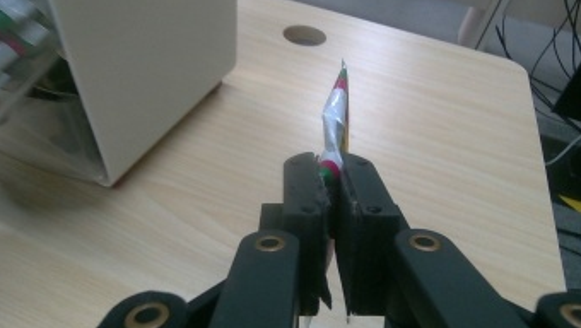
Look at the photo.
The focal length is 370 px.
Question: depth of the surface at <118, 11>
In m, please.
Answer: 0.172 m

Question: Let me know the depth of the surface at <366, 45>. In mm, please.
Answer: 410 mm

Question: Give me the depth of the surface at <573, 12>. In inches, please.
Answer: 48.8 in

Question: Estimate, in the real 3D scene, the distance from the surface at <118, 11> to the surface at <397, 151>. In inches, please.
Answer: 8.4 in

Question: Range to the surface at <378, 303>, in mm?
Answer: 79 mm

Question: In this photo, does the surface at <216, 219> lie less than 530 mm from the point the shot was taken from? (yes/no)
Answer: yes

